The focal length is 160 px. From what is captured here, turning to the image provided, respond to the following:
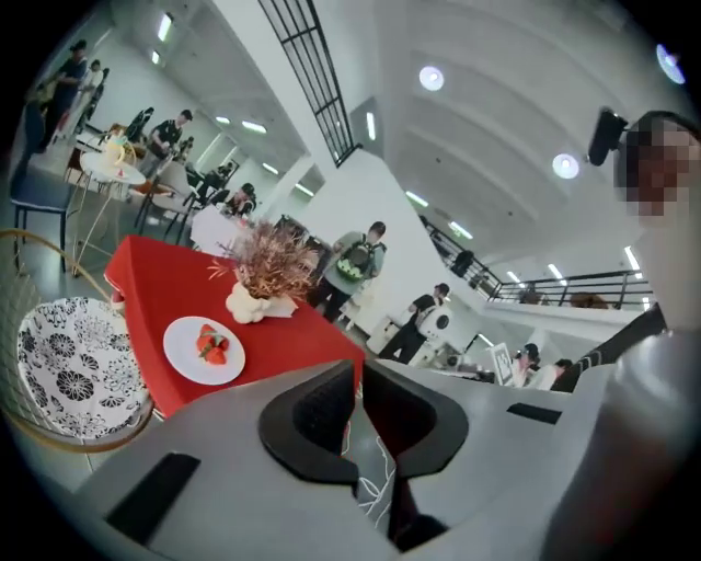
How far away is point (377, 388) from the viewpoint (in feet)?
0.294

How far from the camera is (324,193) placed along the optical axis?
139.95 inches

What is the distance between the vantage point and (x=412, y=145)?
144.72 inches

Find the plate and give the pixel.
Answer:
(204, 348)

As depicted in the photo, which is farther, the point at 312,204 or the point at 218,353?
the point at 312,204

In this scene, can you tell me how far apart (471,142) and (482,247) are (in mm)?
3384

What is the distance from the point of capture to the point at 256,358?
0.311 meters

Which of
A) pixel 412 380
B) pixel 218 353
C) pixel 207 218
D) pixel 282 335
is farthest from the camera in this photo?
pixel 207 218

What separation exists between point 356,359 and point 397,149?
215.17 inches

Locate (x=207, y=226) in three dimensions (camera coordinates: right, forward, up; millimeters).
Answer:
(-1379, 1221, 496)

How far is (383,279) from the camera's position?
3276 millimetres

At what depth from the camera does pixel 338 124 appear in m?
2.920

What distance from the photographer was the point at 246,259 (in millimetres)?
342

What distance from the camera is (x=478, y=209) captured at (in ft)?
13.033

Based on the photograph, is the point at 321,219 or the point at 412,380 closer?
the point at 412,380

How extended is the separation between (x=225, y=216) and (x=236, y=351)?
1595 mm

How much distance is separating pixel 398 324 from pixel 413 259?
53.80 inches

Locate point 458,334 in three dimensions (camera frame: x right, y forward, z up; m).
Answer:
(3.111, 4.375, -1.674)
